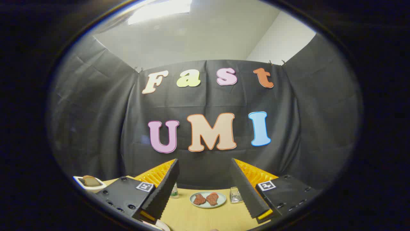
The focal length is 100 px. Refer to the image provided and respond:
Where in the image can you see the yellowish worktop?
[198,218]

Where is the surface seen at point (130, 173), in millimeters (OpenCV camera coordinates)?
(-721, 578, 665)

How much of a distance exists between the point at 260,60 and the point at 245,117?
1457mm

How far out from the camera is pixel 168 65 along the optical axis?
1.05m

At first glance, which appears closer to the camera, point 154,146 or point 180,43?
point 154,146

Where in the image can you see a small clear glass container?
[235, 195]

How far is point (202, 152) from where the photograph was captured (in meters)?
0.75

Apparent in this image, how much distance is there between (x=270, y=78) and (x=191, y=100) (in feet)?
2.98

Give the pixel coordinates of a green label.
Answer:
(174, 191)

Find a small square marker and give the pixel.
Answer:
(145, 186)

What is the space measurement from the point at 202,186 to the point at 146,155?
562mm

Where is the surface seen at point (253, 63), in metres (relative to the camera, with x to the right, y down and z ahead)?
(0.552, -0.767, 0.983)

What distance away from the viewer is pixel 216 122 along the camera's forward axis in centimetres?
79.4

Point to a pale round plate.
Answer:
[208,204]

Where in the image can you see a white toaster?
[88, 185]

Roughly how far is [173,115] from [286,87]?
1155 millimetres

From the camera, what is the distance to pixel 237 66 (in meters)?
0.97

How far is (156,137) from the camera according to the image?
2.606 feet

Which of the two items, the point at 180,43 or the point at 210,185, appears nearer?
the point at 210,185

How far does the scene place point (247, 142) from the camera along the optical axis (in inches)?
29.40

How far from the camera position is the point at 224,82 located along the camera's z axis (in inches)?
35.85

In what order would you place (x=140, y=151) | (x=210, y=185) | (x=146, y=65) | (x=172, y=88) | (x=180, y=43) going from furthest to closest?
(x=146, y=65), (x=180, y=43), (x=172, y=88), (x=140, y=151), (x=210, y=185)

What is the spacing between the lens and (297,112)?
0.72 m
